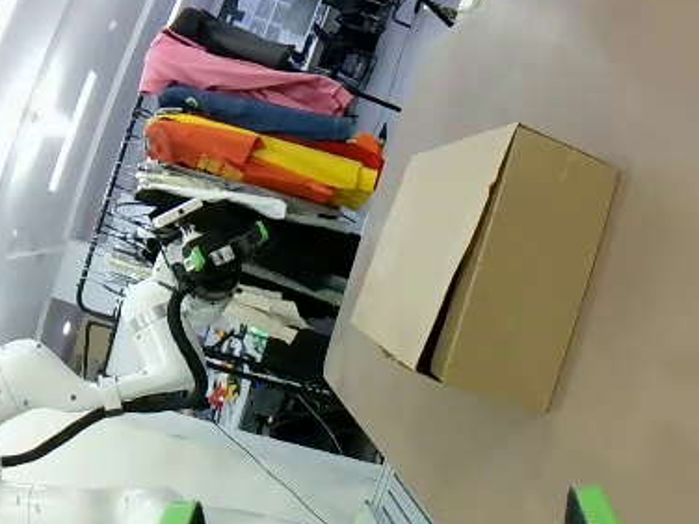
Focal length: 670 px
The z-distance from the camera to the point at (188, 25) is 2.147 m.
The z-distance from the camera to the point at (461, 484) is 0.536 m.
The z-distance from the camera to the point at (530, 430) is 0.464 m.
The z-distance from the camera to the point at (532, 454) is 0.450 m.
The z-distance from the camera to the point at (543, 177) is 0.438 m.
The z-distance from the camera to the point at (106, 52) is 5.410 m.
